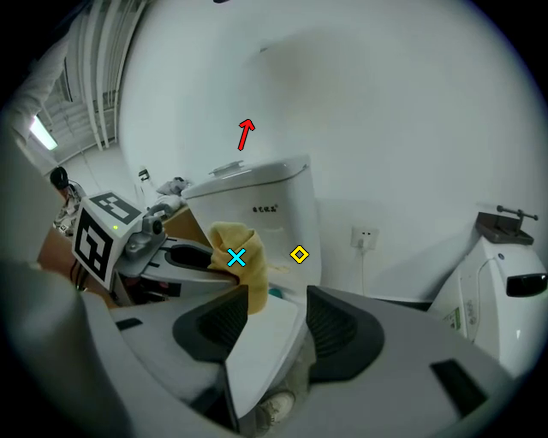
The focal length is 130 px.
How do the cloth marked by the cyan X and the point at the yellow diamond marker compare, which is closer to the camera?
The cloth marked by the cyan X sits closer.
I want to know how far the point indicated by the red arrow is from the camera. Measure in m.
Maybe 0.342 m.
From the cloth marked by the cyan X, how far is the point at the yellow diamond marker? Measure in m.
About 0.142 m.
